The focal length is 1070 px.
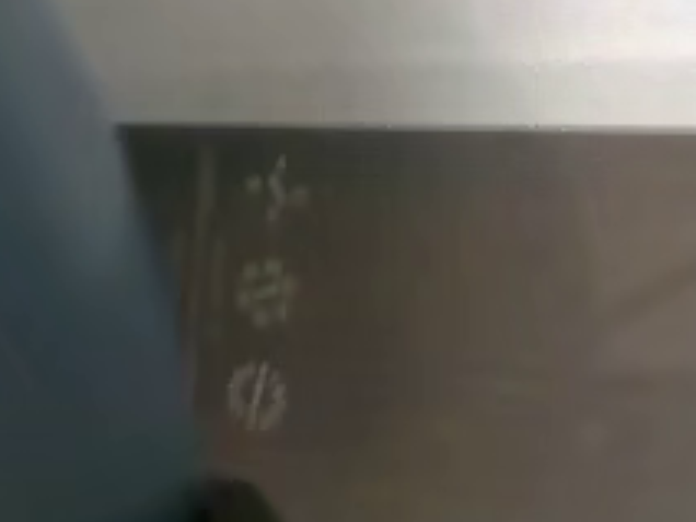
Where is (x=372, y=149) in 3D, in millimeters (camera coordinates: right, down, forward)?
(3, -16, 155)

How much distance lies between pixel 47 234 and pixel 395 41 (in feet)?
0.286

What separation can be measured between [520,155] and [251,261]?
0.042 meters

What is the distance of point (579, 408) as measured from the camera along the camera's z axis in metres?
0.148

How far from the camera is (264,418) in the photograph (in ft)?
0.540

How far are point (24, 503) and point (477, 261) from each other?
93mm

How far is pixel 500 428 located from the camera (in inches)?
5.99

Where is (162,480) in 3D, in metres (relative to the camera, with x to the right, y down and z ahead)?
(-0.014, 0.017, 0.082)

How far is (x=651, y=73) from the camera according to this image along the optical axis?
142mm

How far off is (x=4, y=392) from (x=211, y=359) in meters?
0.100

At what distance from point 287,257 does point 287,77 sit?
0.027 meters

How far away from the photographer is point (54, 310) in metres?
0.074

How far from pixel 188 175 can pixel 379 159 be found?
0.101 ft

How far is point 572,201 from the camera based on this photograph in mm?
146

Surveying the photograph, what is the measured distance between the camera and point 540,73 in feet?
0.480

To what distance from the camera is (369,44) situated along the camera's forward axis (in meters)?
0.154

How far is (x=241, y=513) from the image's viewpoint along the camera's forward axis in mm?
87

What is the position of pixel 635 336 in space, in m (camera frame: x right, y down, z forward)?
(0.034, 0.009, 0.145)
